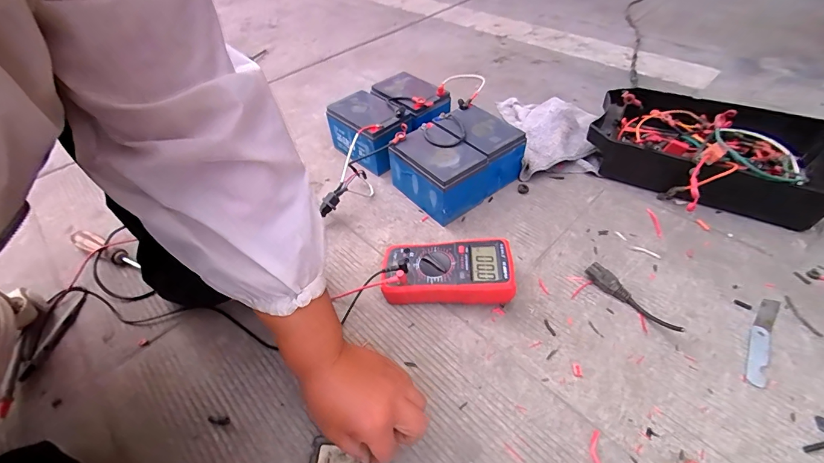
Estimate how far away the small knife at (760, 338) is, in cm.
46.9
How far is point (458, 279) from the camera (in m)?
0.509
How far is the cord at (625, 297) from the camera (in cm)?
50.7
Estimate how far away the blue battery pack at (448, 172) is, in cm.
67.1
